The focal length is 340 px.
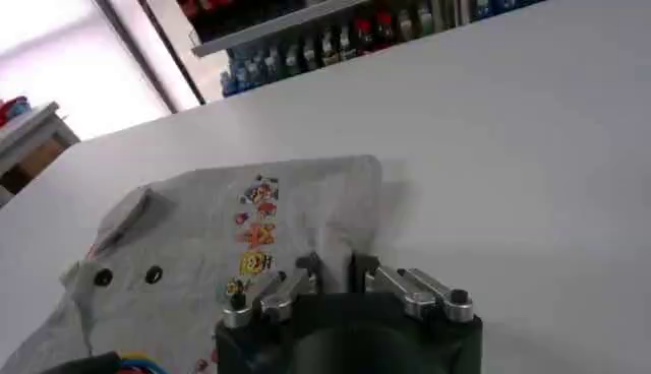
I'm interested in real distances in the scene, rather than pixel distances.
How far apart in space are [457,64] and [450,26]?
86.1 cm

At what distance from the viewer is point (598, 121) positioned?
0.265 meters

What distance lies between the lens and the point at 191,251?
0.290 metres

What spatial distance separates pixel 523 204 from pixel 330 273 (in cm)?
14.2

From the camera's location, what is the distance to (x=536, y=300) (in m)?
0.184

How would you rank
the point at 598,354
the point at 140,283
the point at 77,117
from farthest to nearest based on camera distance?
the point at 77,117
the point at 140,283
the point at 598,354

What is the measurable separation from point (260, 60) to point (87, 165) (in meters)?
0.930

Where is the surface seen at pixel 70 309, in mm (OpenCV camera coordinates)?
(-221, 99, 284)

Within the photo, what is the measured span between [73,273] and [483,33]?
54.2 cm

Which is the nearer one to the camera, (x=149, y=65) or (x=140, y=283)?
(x=140, y=283)

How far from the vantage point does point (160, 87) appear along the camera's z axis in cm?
208.1

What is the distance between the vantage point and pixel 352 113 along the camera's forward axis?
0.393 meters

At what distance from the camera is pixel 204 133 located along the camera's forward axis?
48.2 cm

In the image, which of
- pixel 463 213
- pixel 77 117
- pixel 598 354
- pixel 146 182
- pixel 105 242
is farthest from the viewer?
pixel 77 117

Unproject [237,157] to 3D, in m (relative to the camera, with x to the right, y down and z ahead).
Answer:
(-0.110, -0.043, 0.403)

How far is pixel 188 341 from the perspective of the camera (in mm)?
228

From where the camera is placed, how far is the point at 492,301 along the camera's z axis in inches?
7.52

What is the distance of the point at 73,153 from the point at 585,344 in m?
0.748

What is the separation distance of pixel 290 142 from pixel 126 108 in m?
2.339

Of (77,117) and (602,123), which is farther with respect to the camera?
(77,117)

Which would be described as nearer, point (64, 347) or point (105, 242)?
point (64, 347)

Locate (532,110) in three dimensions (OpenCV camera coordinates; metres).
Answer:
(0.181, -0.074, 0.299)

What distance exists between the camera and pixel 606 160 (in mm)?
236
